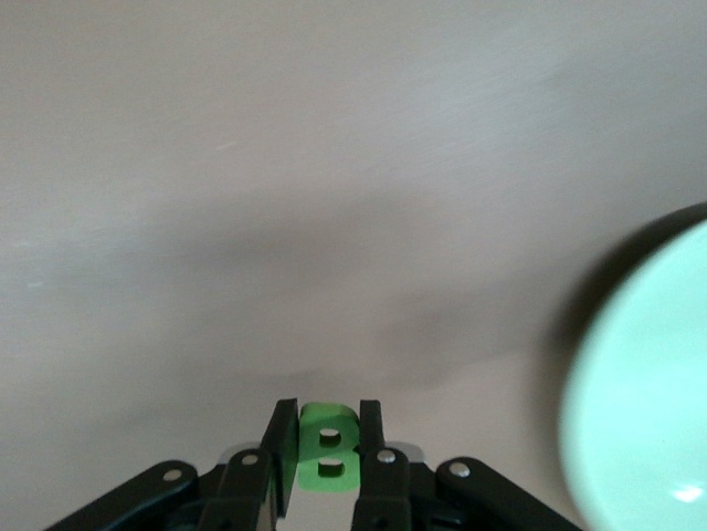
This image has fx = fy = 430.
Where along the depth axis is the pale green plate seen at (652,410), counting from the camera? Roughly 0.211 m.
The pale green plate seen at (652,410) from the spot at (119,196), distance? Roughly 0.280 m.
The spot at (496,248) from the spot at (175,408), distance? Roughly 0.181 m.
What's the distance from my viewpoint to the spot at (222,37)? Roughly 0.186 m.
Depth estimate for the spot at (16,168), please. Roughly 0.199 m.
How far back is the spot at (175,408) relative to the spot at (108,20), as seen by the camera? Roughly 0.035 m.
